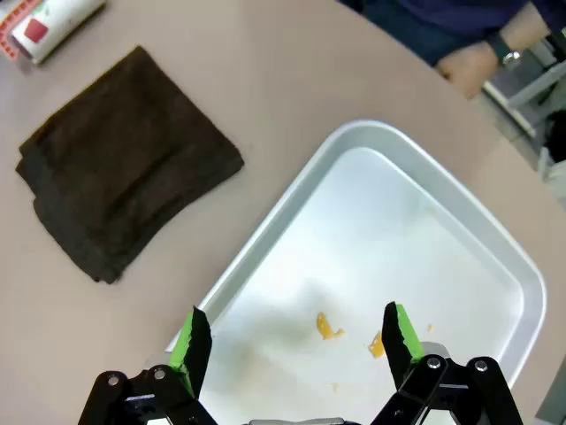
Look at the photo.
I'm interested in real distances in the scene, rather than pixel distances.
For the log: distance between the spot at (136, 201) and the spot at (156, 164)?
Estimated: 1.3 in.
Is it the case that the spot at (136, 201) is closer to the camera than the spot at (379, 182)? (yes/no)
Yes.
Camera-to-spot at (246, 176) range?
It's about 10.3 in away.
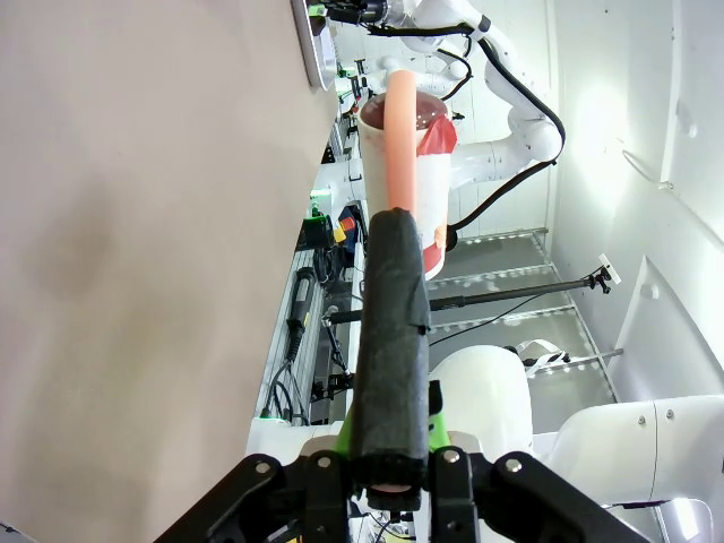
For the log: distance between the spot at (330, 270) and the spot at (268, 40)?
Estimated: 33.3 in.
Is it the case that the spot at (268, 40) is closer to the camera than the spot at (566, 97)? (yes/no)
Yes.
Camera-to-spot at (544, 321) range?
It's about 137.3 in away.
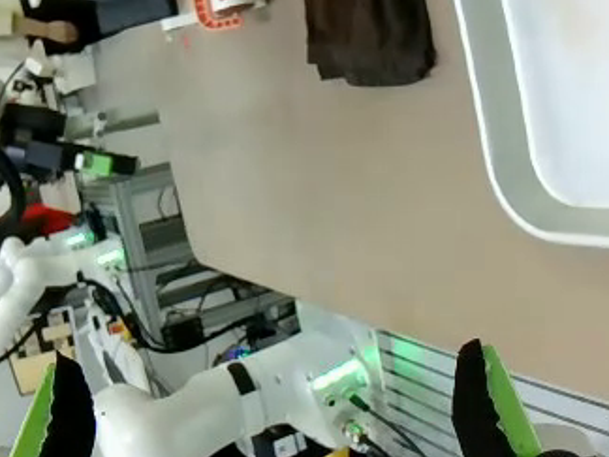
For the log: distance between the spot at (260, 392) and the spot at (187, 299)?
Estimated: 64.0 in.
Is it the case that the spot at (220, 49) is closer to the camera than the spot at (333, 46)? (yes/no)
No.
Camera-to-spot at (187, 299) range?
It's about 99.2 in away.
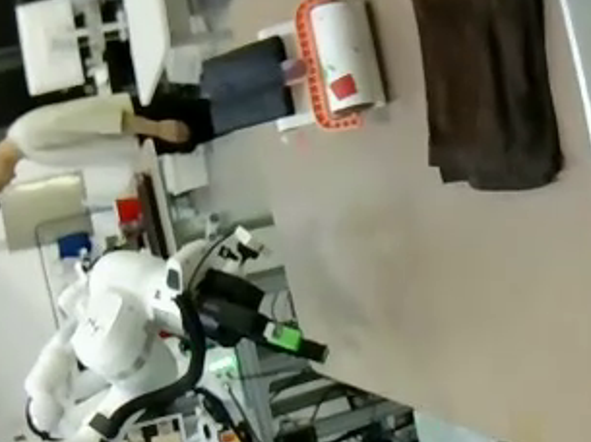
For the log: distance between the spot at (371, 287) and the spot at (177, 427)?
Estimated: 103.0 in.
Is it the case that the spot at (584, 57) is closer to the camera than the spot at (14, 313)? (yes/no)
Yes.
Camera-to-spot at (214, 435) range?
It's about 109.9 in away.
